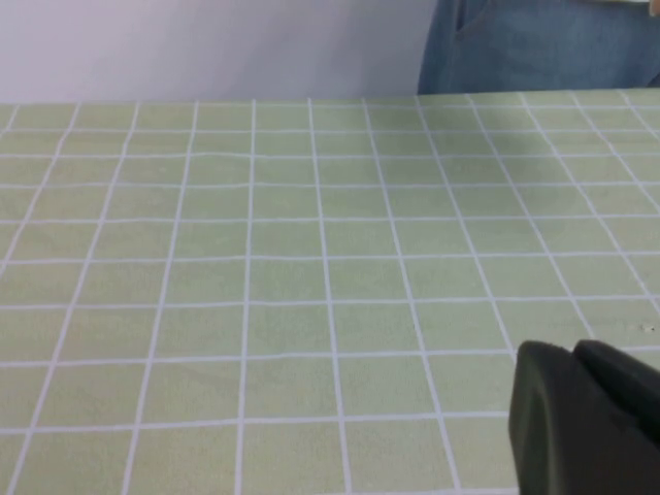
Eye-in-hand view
1. How far is the spot at pixel <564, 234> from me, looking through this camera?
roughly 17.1 inches
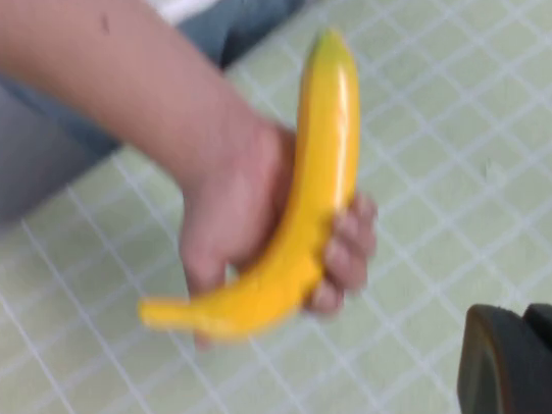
2. How far is the spot at pixel <510, 334> from me, looking through this camera?
roughly 3.8 inches
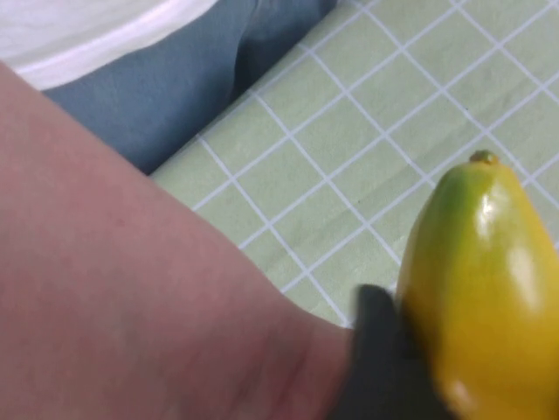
3. How far is the spot at pixel <345, 403> from me, looking through this camera?
roughly 2.6 inches
